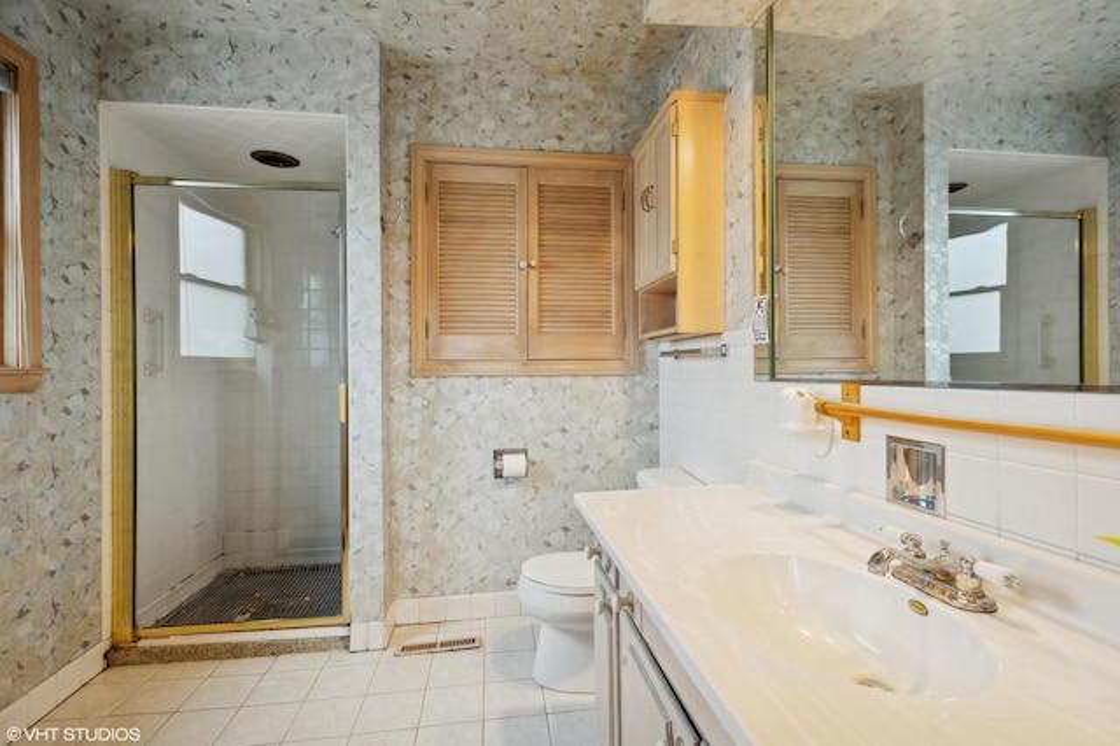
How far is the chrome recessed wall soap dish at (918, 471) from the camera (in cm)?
93.0
